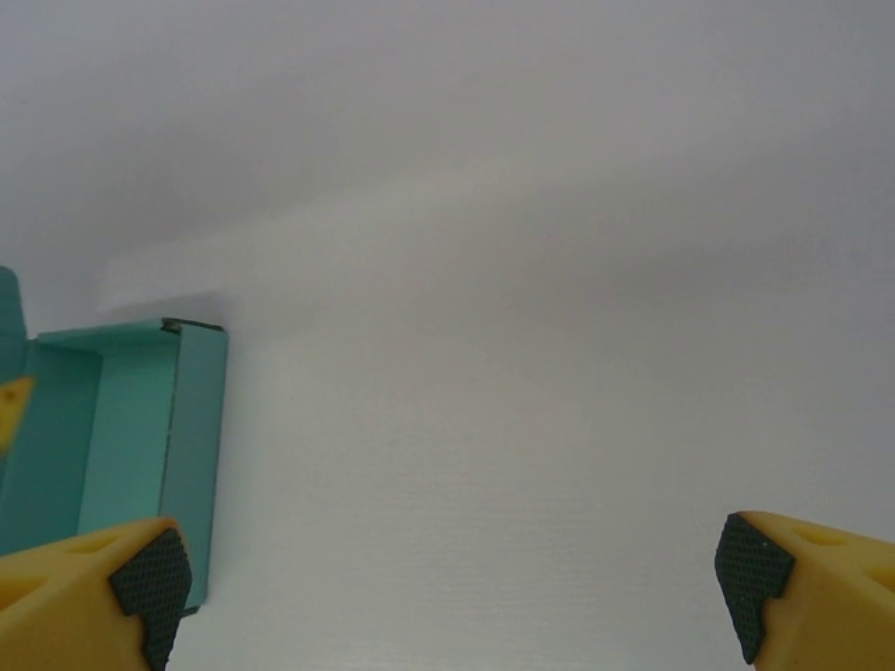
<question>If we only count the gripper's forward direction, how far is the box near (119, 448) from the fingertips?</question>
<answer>18.5 cm</answer>
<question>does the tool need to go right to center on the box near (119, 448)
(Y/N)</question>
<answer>N</answer>
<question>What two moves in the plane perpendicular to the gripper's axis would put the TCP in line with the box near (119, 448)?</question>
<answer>19.4 cm left, 12.5 cm down</answer>
